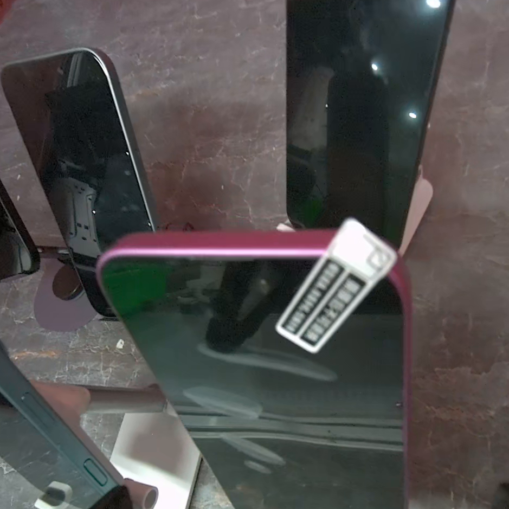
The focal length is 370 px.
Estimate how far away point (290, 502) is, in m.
0.138
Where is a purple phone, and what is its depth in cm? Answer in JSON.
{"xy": [292, 418], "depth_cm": 10.0}
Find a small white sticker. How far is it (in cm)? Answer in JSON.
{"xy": [358, 260], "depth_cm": 6.3}
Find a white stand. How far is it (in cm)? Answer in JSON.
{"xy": [155, 456], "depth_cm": 24.5}
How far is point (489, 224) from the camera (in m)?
0.240
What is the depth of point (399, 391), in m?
0.082
